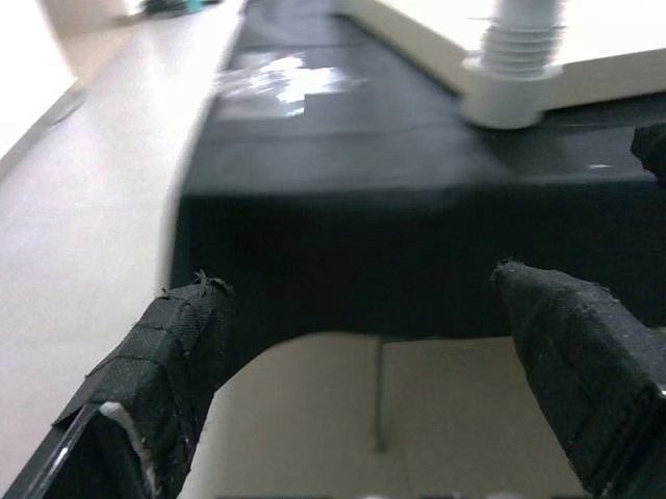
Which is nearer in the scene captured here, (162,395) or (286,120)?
(162,395)

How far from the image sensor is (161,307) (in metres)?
0.081

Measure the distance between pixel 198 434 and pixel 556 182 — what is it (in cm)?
22.3

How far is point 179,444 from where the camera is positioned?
0.075m

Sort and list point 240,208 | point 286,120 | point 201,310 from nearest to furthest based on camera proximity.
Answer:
point 201,310, point 240,208, point 286,120

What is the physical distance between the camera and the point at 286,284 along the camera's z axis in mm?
246

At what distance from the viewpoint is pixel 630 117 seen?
28.5cm

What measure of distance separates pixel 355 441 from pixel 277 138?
28.26 inches

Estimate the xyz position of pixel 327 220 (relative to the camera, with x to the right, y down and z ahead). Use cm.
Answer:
(-0.5, -1.6, 22.7)

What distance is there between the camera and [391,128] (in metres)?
0.282

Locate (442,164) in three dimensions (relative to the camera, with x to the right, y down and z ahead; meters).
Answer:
(0.062, -0.050, 0.248)

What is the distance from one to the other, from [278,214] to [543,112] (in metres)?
0.201

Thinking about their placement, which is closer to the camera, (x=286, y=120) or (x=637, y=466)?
(x=637, y=466)

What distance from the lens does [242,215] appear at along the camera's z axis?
8.94 inches

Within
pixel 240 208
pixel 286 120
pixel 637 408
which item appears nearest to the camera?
pixel 637 408

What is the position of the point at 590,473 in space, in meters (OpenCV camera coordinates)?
(0.042, 0.037, 0.071)

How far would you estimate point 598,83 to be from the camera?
0.285 m

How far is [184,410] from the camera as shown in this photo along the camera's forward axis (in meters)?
0.076

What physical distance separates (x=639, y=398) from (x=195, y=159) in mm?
248

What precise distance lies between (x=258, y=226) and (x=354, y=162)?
0.227 ft

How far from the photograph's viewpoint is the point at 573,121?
0.283m

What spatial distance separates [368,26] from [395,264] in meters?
0.338
